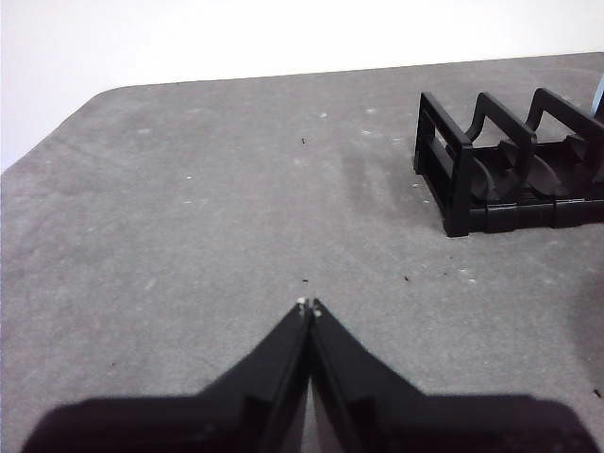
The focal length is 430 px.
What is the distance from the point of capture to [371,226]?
0.36 metres

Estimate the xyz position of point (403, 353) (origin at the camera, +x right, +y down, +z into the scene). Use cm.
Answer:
(5.6, 7.5, 25.5)

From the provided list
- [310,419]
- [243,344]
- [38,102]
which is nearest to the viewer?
[310,419]

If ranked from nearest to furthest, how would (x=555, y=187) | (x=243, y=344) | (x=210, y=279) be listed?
(x=243, y=344)
(x=210, y=279)
(x=555, y=187)

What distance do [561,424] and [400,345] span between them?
0.21 m

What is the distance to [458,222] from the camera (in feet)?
1.10

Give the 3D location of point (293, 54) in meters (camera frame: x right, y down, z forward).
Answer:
(-0.025, -0.291, 0.722)

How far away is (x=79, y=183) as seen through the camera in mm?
458

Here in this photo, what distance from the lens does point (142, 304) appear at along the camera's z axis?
0.993 feet

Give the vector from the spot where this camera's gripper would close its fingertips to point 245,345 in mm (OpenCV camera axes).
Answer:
(-39, 47, 134)

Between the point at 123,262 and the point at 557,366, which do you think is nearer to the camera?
the point at 557,366

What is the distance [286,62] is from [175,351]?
58.6 cm

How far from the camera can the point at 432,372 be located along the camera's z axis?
9.58 inches

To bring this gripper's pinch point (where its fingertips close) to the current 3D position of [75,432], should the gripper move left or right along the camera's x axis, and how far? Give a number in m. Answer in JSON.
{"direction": "left", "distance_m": 0.028}

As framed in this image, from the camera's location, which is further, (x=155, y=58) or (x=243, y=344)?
(x=155, y=58)

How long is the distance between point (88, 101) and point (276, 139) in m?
0.37

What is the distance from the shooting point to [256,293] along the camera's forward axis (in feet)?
1.00

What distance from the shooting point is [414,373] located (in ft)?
0.80

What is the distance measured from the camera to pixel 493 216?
1.098ft

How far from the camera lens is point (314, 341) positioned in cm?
10.4

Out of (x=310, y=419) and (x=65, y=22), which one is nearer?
(x=310, y=419)

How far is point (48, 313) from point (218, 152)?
0.854ft

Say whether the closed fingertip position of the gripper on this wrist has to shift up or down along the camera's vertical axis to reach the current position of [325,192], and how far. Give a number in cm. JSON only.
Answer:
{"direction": "up", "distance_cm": 6.0}

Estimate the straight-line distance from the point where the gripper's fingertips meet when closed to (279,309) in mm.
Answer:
162

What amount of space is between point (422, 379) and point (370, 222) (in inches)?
6.11

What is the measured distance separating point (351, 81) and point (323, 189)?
335 millimetres

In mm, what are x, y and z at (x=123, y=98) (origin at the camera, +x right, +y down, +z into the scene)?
(-298, -206, 691)
